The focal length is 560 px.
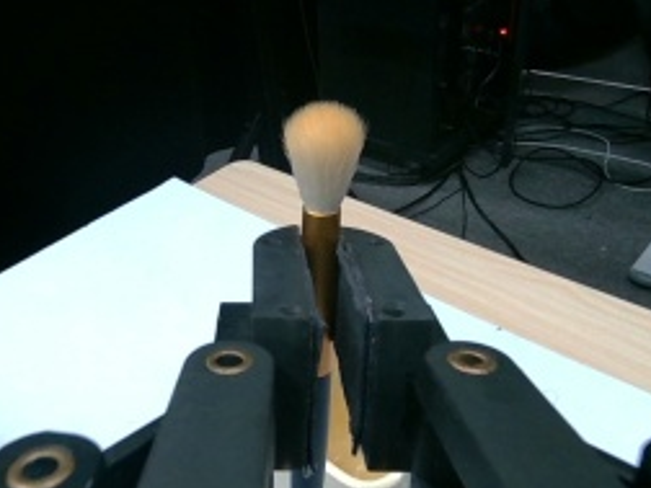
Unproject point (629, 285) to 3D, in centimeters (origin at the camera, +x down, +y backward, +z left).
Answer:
(9.6, -138.5, -70.5)

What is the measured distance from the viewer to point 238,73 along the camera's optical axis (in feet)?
5.622

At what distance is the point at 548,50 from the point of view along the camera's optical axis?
2121mm

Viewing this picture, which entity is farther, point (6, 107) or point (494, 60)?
point (494, 60)

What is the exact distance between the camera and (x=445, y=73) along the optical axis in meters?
1.711

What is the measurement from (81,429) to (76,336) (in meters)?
0.095

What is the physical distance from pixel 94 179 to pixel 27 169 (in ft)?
0.593

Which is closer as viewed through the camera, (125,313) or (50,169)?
(125,313)

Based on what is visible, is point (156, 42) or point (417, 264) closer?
point (417, 264)

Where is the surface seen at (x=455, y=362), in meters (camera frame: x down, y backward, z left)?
(0.015, -0.074, -0.016)

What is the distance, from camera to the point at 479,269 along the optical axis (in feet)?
1.677

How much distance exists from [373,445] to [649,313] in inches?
17.53

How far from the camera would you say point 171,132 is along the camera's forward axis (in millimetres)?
1550

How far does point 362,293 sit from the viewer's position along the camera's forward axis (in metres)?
0.086

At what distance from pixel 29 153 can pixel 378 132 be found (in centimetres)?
102.6

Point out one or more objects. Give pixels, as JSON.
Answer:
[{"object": "makeup brush", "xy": [324, 138]}]

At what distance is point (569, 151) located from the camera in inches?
73.75

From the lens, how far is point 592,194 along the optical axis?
1.685 meters
